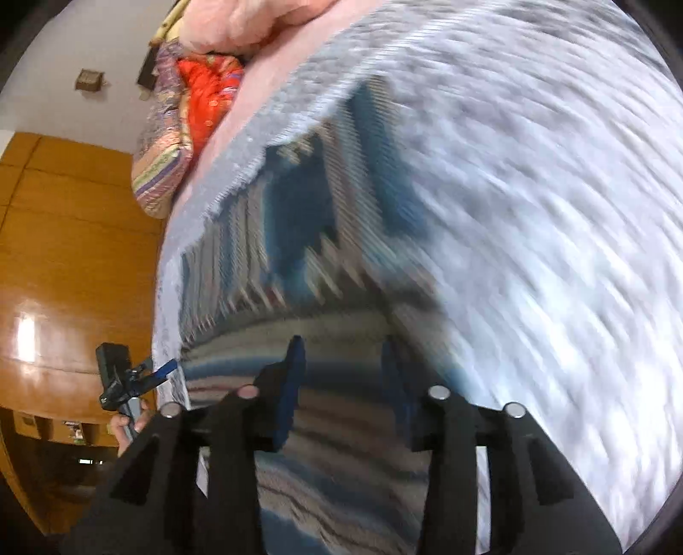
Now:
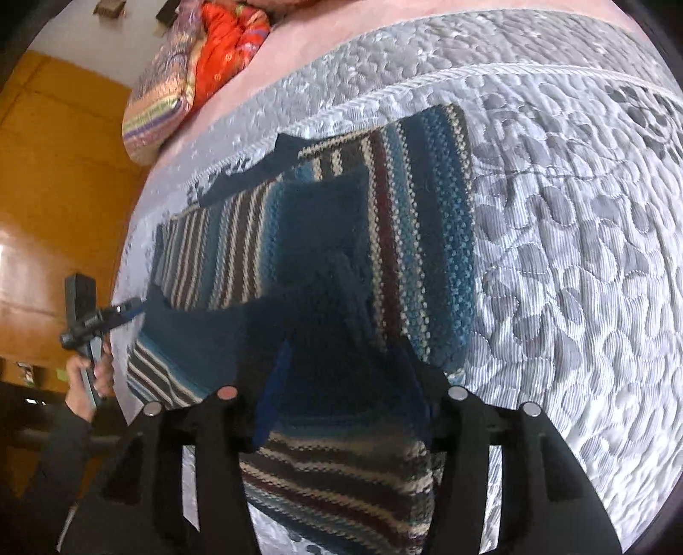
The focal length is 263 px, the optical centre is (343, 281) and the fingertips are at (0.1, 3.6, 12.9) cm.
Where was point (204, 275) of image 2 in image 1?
[225, 290]
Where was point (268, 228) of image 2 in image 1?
[270, 223]
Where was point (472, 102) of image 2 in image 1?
[399, 70]
